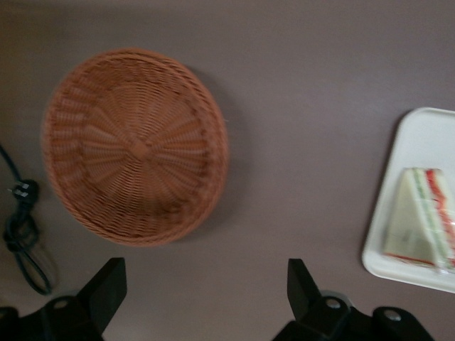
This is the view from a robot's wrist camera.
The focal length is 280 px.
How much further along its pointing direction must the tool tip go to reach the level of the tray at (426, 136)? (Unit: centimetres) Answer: The tray at (426, 136) is 24.6 cm ahead.
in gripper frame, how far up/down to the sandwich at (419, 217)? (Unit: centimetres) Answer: Go 3.8 cm down.
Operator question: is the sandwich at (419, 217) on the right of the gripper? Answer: yes
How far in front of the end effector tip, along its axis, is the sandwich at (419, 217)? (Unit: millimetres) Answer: The sandwich at (419, 217): 196 mm.
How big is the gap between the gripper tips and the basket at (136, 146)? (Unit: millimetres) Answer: Looks like 328 mm.
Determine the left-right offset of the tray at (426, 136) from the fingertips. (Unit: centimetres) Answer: Best guess: 30.0 cm to the right.
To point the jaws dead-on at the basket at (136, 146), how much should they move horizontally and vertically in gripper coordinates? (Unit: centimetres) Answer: Go 13.7 cm to the left and 4.9 cm up.
